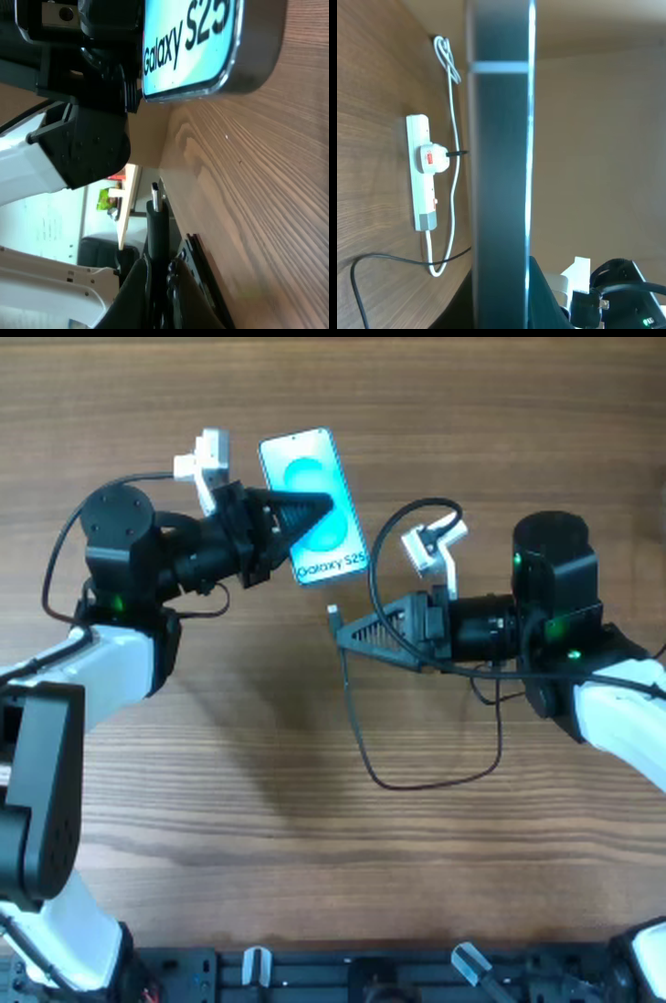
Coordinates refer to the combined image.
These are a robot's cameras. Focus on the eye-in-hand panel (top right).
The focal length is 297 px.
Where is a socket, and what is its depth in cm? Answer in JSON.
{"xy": [424, 178], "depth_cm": 51.0}
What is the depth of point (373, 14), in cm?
43.1
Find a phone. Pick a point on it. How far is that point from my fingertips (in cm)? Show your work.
Where the fingertips would meet: at (505, 270), depth ≈ 9.5 cm
Phone: at (500, 137), depth ≈ 5.3 cm
Ahead = object depth - fingertip depth = 5.3 - 9.5 = -4.2 cm
Right of the fingertips ≈ 0.0 cm
Down from the fingertips ≈ -3.9 cm
Distance = √(ahead² + right² + down²) = √((-4.2)² + 0.0² + (-3.9)²) = 5.7 cm
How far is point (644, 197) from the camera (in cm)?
88.3
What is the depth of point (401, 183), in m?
0.471
